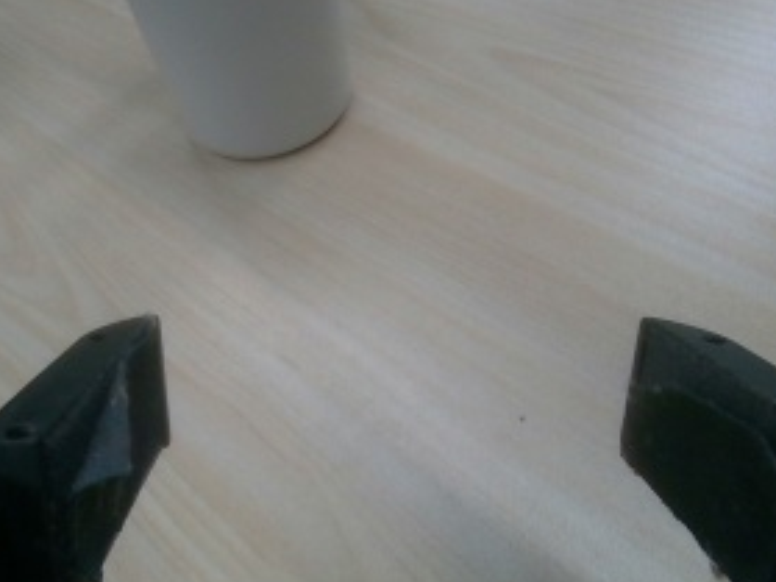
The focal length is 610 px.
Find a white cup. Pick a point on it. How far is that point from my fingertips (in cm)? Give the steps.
Where the fingertips would meet: pixel (386, 341), depth ≈ 11.2 cm
White cup: pixel (243, 34), depth ≈ 19.3 cm
Forward = object depth - fingertip depth = 19.3 - 11.2 = 8.1 cm
Right of the fingertips ≈ -3.9 cm
Down from the fingertips ≈ -9.3 cm
Distance = √(forward² + right² + down²) = √(8.1² + (-3.9)² + (-9.3)²) = 12.9 cm
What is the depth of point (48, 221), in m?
0.233
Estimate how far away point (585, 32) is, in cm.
25.2
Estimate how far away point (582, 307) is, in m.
0.175
